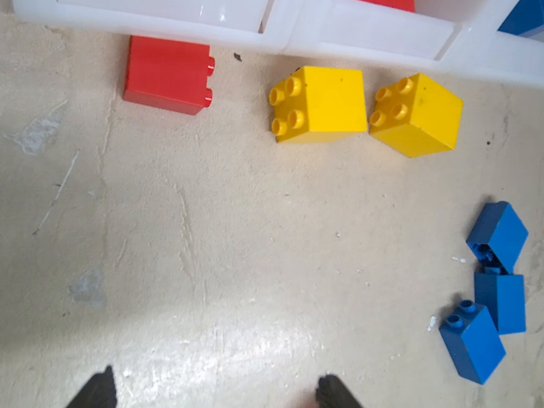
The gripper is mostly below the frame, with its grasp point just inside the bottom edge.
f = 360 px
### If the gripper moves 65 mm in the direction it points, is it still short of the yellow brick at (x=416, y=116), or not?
Yes

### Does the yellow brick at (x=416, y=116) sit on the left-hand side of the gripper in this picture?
No

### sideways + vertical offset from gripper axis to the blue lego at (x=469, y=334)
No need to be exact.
The sideways and vertical offset from the gripper's axis to the blue lego at (x=469, y=334) is 16 cm right and 9 cm down.

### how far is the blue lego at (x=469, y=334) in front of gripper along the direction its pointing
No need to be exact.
The gripper's remaining advance to be level with the blue lego at (x=469, y=334) is 11 cm.

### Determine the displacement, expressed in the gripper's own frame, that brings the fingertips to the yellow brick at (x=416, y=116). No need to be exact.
Using the gripper's own axes, the move from the fingertips to the yellow brick at (x=416, y=116) is 11 cm right, 3 cm up and 14 cm forward.

